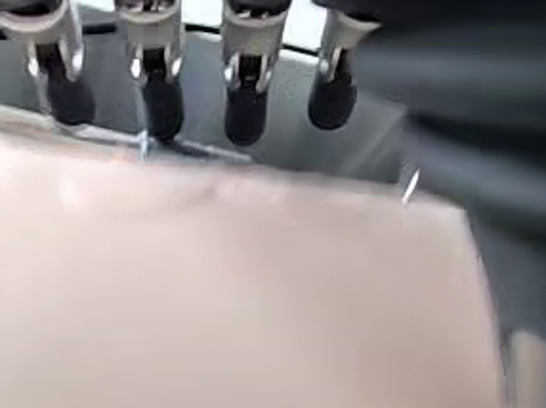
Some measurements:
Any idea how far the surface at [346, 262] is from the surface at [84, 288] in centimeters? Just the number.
4

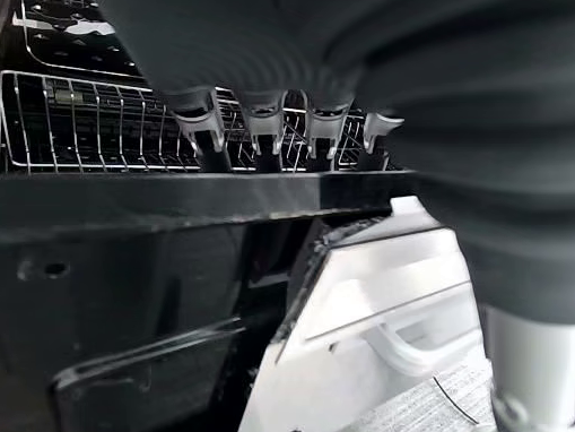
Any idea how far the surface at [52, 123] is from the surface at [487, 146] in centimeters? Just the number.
47

